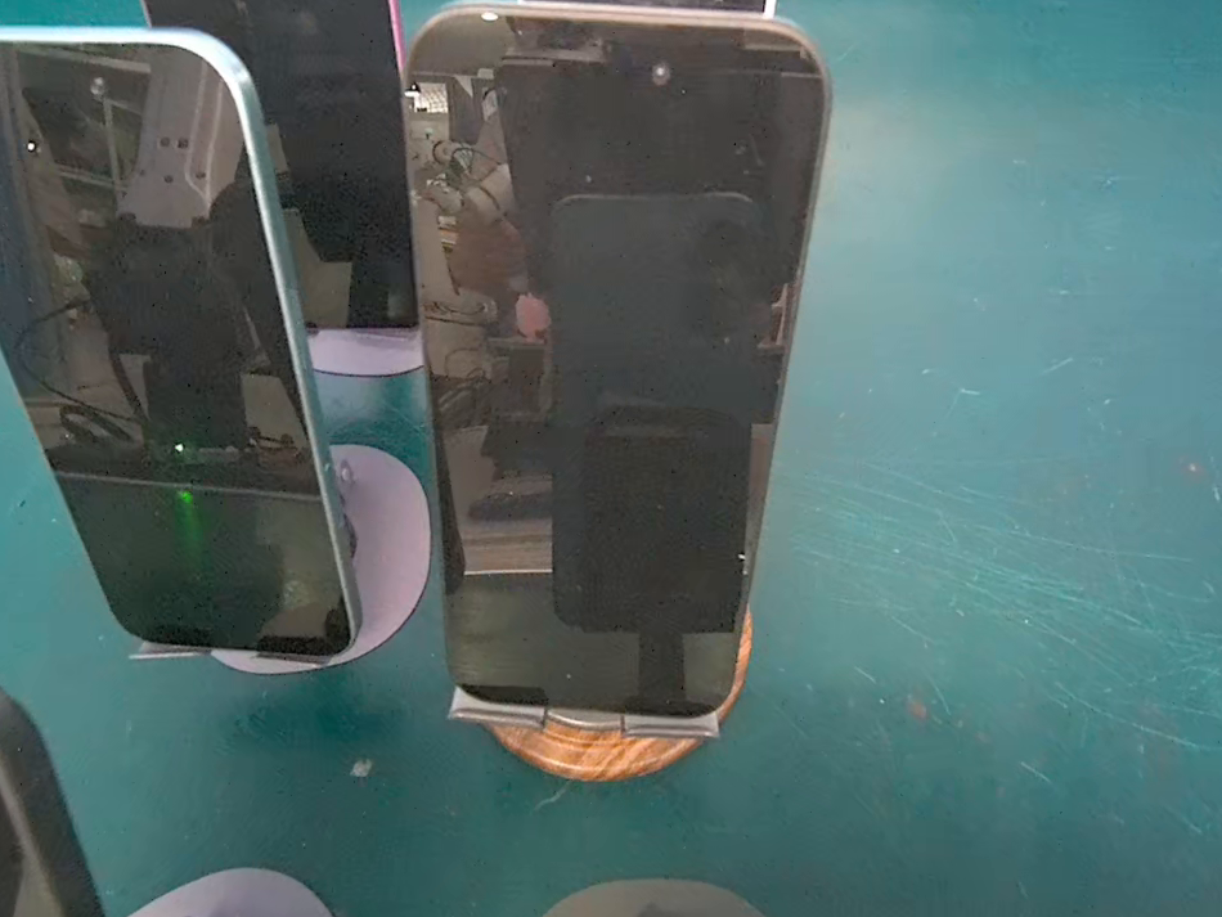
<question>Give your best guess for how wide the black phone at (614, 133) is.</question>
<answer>Probably around 2.7 inches.</answer>
